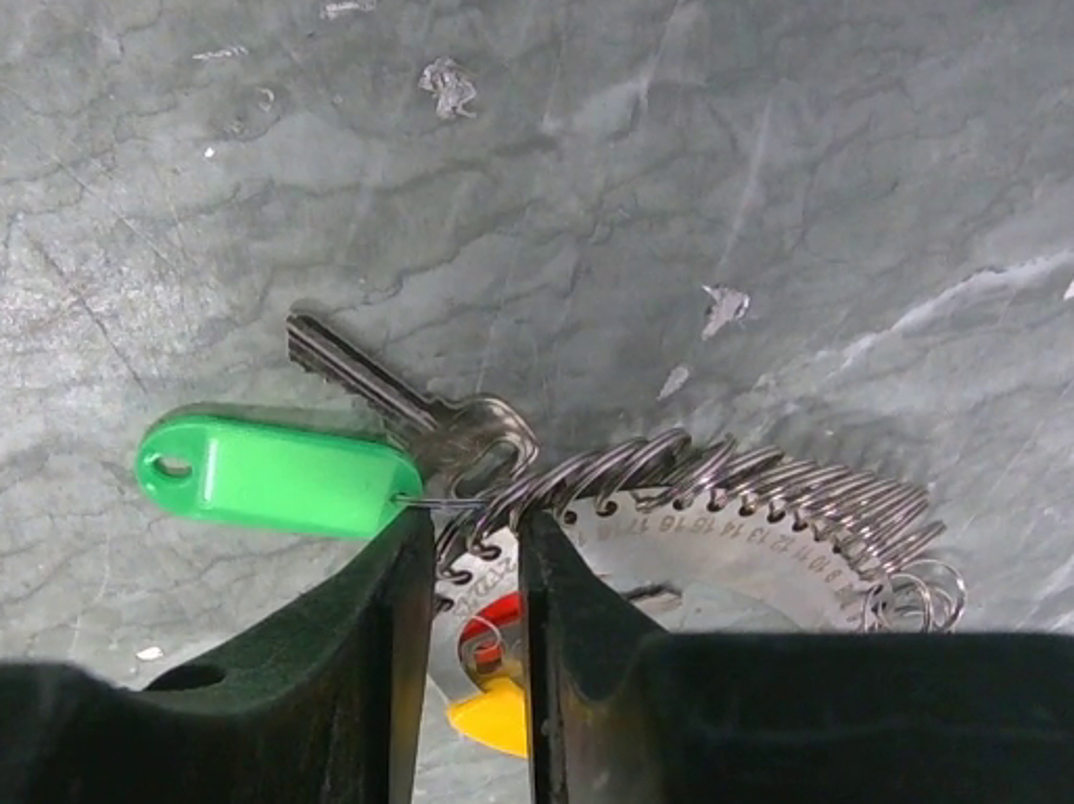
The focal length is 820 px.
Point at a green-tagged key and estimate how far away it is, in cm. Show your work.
Position in the image: (212, 468)
Edges: (139, 458), (418, 497)
Size in pixels = √((418 − 139)² + (497 − 458)²) = 282 px
True size ≈ 4.8 cm
Depth = focal length × true size / size in pixels = 820 × 4.8 / 282 = 14.0 cm
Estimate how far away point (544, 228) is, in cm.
13.0
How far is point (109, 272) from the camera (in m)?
0.119
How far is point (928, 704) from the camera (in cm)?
3.3
